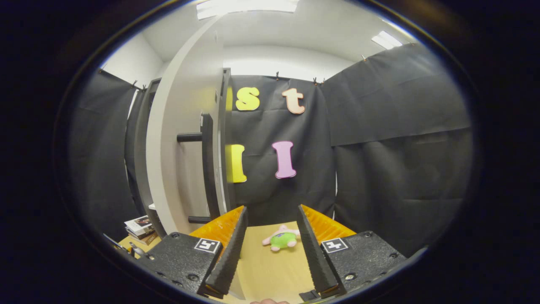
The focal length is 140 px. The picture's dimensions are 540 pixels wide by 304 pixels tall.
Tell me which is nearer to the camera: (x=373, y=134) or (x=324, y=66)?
(x=373, y=134)

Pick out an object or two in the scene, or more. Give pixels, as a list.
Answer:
- door (186, 139)

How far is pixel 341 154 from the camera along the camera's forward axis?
1004mm

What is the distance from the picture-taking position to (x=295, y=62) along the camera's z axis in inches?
45.76

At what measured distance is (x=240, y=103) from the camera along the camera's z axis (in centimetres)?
105.2

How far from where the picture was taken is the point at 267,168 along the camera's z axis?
1.047 m

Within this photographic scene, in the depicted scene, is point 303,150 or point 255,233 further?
point 303,150

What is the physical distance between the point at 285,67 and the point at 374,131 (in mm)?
1133

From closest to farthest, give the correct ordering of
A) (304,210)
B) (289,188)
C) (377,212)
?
(304,210)
(377,212)
(289,188)

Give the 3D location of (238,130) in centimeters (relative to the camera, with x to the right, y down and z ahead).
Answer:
(-25.2, -22.0, 104.2)

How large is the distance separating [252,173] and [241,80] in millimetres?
961

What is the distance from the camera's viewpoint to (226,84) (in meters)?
0.464

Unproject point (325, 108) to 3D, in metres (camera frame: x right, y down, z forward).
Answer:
(0.516, -0.491, 1.129)

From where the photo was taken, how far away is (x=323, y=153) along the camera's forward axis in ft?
3.603

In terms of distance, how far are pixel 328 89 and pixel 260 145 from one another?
875 millimetres

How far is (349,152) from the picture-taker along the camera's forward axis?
934 mm

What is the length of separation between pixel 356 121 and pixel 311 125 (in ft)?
1.314

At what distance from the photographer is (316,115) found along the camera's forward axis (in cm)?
112.9
